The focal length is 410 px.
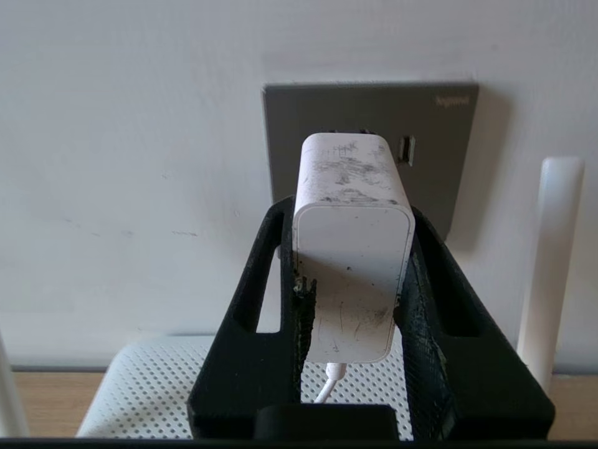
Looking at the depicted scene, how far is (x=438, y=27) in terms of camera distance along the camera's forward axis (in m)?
0.170

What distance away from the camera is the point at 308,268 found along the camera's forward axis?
4.11 inches

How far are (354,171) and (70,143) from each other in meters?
0.156

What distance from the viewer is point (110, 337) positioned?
0.267 meters

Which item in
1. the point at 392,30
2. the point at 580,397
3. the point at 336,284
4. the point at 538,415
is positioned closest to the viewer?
the point at 538,415

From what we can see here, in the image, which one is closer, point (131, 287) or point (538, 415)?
point (538, 415)

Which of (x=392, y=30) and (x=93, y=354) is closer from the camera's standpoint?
(x=392, y=30)

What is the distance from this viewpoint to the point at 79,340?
0.885ft

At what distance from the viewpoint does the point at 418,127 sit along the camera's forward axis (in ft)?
0.569

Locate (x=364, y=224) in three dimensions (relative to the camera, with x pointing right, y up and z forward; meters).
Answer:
(0.016, 0.000, 0.097)

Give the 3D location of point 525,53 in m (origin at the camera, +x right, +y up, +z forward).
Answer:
(0.099, 0.074, 0.174)

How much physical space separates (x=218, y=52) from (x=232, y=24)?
0.043 feet

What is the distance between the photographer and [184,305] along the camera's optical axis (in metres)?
0.250

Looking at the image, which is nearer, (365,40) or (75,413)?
(365,40)

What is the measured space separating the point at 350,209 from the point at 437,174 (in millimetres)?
104

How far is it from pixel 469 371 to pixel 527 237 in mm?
176

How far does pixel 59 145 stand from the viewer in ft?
0.659

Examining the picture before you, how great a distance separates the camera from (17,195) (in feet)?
0.707

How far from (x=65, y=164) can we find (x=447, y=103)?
18.4 centimetres

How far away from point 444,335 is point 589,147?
0.562 feet

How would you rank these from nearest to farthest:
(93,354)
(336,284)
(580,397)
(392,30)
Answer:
(336,284) < (392,30) < (580,397) < (93,354)

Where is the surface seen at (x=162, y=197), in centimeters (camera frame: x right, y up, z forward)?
(-7.1, 1.4, 21.2)

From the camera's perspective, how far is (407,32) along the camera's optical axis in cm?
17.2
